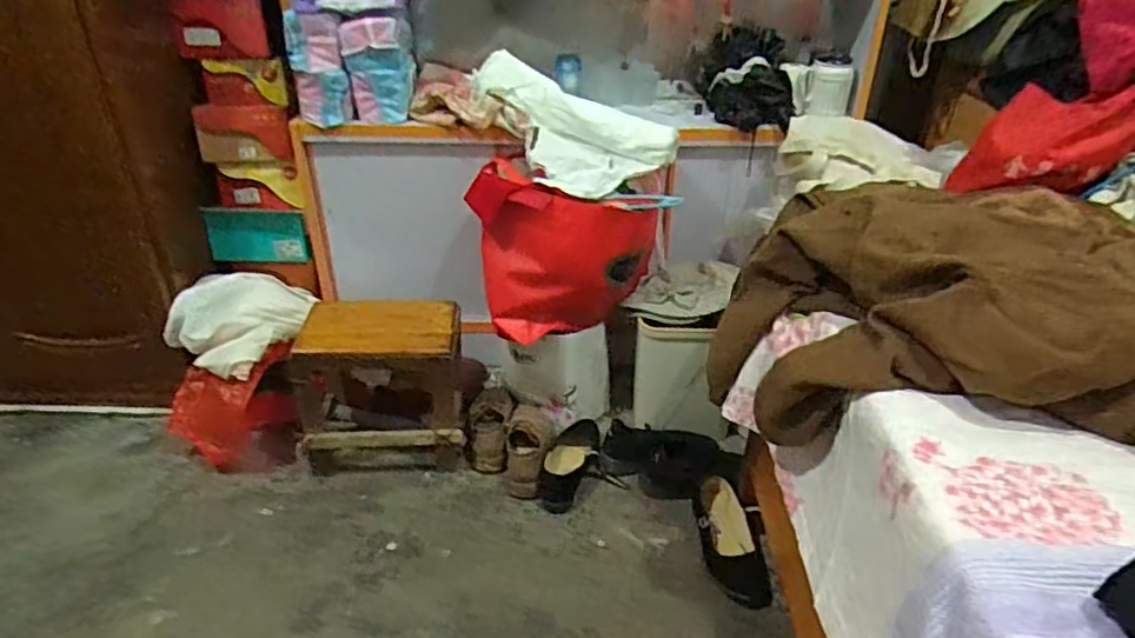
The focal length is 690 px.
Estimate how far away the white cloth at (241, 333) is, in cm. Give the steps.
Endpoints: (194, 282), (291, 341)
Physical size ~ 22.7 cm
Size in pixels = sqrt((291 - 194)**2 + (341 - 282)**2) = 114 px
Distance = focal length * physical size / size in pixels = 690 * 22.7 / 114 = 137.4 cm
